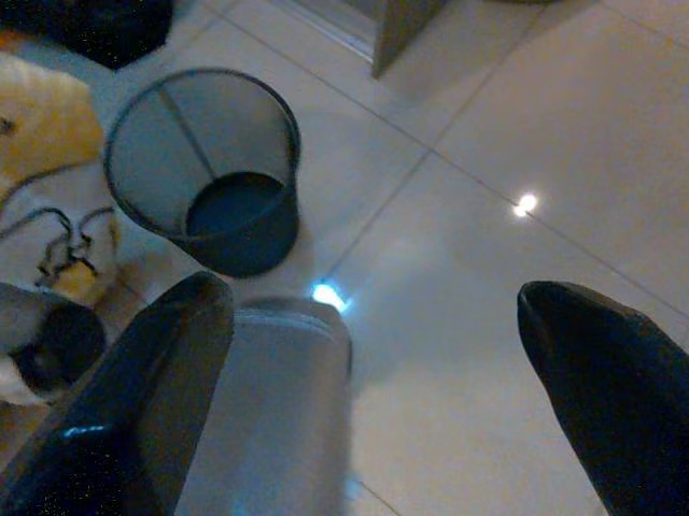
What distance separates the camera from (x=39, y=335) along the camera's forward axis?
387 mm

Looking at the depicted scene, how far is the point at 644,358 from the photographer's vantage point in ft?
0.21

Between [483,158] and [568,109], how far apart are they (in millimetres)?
206

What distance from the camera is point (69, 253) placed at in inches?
21.53

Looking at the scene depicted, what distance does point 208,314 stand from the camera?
0.273 feet

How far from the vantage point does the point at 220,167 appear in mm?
765

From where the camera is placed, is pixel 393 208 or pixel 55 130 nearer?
pixel 55 130

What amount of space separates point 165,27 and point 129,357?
103.7cm

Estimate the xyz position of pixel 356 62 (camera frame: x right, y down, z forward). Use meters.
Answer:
(0.024, -0.386, 0.877)

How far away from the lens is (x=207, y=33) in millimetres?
901

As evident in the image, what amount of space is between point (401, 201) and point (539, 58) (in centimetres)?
42.9

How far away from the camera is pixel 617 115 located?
2.768 ft

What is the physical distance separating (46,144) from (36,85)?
64 mm

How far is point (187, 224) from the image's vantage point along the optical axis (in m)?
0.75

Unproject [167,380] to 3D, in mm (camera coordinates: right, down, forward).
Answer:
(-26, 19, 65)

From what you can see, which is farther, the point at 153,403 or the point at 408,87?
the point at 408,87

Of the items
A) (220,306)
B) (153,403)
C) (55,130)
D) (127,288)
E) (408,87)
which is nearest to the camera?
(153,403)

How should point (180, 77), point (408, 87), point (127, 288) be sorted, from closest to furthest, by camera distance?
point (180, 77) < point (127, 288) < point (408, 87)

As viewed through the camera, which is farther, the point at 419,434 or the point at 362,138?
the point at 362,138

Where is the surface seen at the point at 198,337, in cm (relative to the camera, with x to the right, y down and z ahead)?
(-2.6, 1.5, 7.8)

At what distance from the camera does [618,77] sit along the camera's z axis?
865 mm

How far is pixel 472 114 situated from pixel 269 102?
1.450 ft

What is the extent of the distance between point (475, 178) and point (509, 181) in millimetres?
64
